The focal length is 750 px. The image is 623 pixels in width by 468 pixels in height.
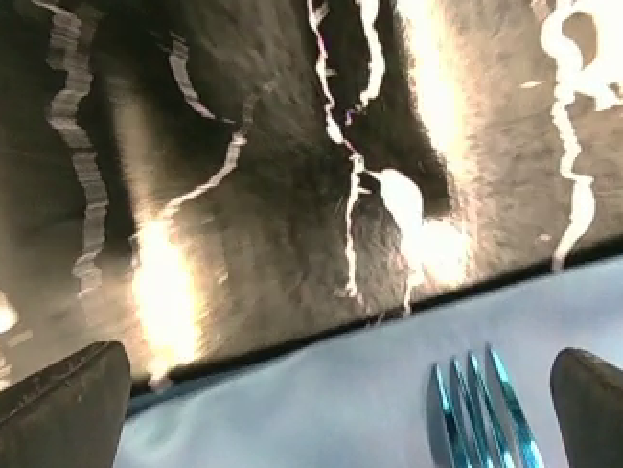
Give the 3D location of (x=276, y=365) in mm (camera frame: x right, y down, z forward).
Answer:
(-9, 33, 187)

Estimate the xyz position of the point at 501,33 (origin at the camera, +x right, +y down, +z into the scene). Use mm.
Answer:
(41, -43, 160)

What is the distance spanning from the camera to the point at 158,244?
17.1cm

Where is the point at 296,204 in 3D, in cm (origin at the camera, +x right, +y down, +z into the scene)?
(-0.3, -0.7, 17.1)

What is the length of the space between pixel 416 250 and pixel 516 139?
0.114 feet

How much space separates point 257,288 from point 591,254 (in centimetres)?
8.5

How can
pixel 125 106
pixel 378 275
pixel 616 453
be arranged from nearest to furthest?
pixel 616 453
pixel 125 106
pixel 378 275

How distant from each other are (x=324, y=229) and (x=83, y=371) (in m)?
0.067

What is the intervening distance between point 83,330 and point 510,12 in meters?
0.120

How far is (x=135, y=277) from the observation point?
173 millimetres

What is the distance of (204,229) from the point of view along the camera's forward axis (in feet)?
0.559

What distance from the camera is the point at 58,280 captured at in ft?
0.562

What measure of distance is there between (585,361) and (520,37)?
71 millimetres

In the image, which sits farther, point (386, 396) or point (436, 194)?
point (386, 396)

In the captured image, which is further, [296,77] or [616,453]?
[296,77]

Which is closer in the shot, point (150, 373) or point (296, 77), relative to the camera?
point (296, 77)

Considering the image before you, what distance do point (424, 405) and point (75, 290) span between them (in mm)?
94

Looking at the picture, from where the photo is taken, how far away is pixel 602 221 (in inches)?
7.22

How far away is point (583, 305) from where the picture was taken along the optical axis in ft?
0.624

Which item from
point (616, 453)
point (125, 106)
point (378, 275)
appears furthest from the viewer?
point (378, 275)

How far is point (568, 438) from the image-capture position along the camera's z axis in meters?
0.141

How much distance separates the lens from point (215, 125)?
0.528 feet

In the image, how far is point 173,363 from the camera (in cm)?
18.4
